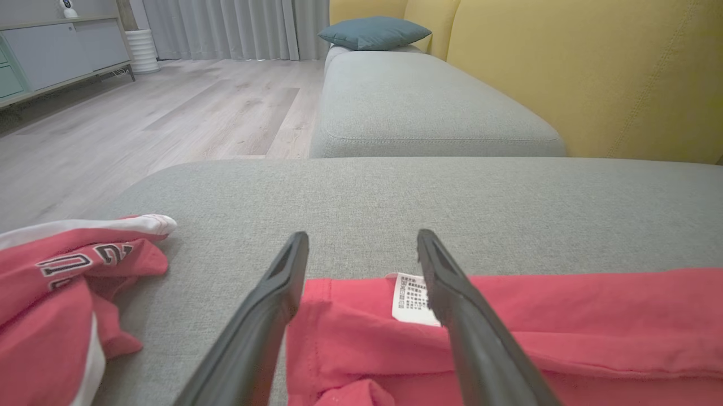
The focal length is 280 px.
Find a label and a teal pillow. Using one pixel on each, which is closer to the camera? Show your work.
Label: at (409, 299), depth ≈ 15.7 cm
Teal pillow: at (373, 31), depth ≈ 143.3 cm
Compare the depths: 15.7 < 143.3
Closer to the camera: label
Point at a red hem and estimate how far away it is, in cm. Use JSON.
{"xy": [564, 315], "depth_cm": 17.4}
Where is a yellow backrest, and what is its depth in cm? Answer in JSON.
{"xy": [593, 68], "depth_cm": 56.3}
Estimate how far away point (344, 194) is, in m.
0.304
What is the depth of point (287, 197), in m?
0.300
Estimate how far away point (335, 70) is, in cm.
102.0
